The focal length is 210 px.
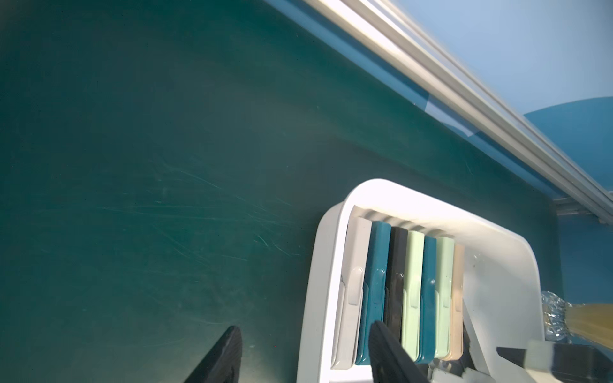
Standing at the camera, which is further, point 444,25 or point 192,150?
point 444,25

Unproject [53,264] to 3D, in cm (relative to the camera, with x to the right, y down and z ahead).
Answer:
(-17.3, 4.2, 14.7)

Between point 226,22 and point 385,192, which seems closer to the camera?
point 385,192

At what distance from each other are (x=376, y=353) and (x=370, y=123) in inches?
10.52

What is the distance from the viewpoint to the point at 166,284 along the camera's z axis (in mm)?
174

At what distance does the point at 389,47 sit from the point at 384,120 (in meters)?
0.096

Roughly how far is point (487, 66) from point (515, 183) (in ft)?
1.029

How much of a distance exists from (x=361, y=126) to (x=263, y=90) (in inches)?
5.25

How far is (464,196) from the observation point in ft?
1.206

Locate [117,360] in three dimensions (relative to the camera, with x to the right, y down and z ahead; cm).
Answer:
(-13.6, 11.0, 15.6)

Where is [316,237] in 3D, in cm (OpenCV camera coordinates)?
(1.3, 3.8, 22.0)

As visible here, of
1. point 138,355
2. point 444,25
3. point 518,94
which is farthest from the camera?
point 518,94

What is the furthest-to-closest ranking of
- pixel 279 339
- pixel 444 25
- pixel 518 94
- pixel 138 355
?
1. pixel 518 94
2. pixel 444 25
3. pixel 279 339
4. pixel 138 355

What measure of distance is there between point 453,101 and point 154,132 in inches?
12.98

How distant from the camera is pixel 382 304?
8.48 inches

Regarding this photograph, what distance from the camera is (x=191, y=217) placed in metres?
0.187

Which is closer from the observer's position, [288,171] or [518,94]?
[288,171]

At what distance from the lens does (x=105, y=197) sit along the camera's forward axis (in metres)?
0.164

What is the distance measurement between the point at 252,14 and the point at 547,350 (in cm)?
41.8

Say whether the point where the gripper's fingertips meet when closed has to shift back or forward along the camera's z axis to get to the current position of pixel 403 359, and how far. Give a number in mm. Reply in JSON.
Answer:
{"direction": "back", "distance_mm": 26}

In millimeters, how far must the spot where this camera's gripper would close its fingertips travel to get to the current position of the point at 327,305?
66

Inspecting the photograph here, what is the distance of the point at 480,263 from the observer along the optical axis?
1.137 feet

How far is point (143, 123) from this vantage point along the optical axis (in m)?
0.180

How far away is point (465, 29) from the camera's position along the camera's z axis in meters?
0.236

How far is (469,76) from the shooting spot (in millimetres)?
258

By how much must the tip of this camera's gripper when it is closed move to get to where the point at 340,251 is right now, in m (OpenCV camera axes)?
(0.028, -0.013, 0.069)

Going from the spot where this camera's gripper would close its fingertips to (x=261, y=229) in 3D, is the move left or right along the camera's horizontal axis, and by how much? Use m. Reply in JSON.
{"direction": "left", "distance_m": 0.042}
